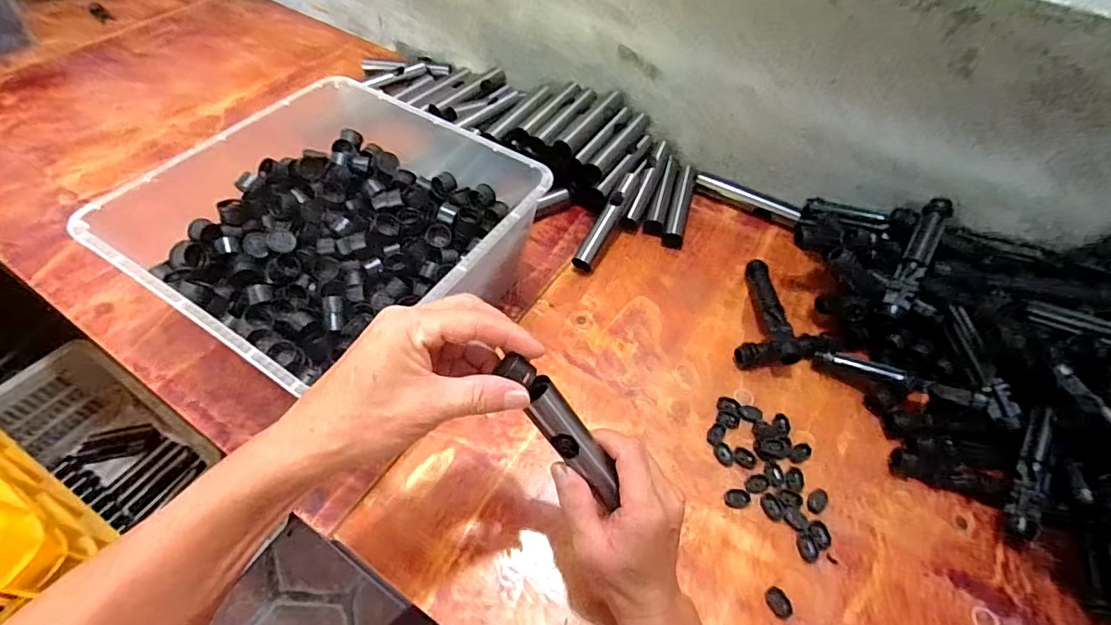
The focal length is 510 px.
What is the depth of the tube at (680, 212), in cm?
65.9
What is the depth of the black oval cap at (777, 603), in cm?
39.7
